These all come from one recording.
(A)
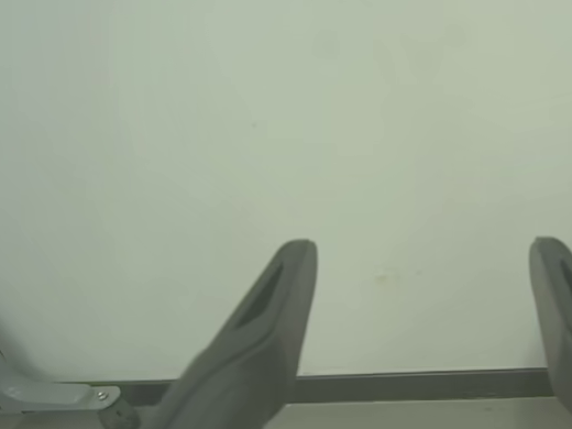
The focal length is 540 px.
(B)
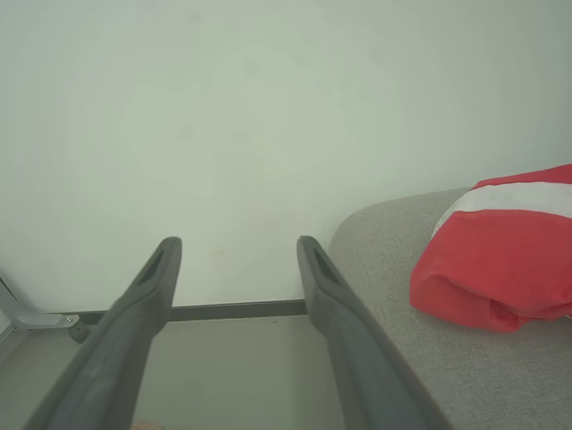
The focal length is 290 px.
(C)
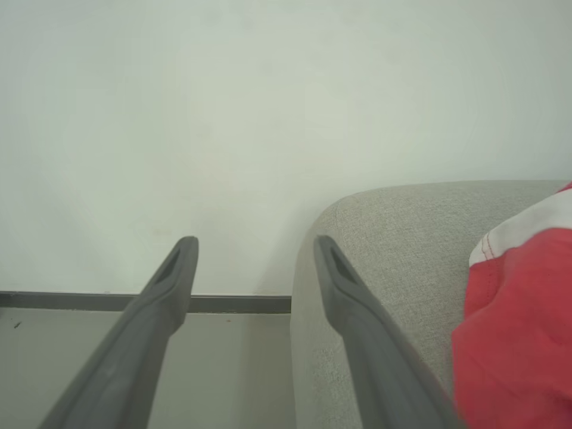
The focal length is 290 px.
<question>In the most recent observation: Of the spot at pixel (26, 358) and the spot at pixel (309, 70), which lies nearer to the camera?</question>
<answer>the spot at pixel (309, 70)</answer>
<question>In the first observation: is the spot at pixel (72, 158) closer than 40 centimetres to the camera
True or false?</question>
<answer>false</answer>
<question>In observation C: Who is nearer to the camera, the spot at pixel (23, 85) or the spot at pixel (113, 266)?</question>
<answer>the spot at pixel (23, 85)</answer>
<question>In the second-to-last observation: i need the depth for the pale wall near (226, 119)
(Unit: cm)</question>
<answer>50.4 centimetres</answer>
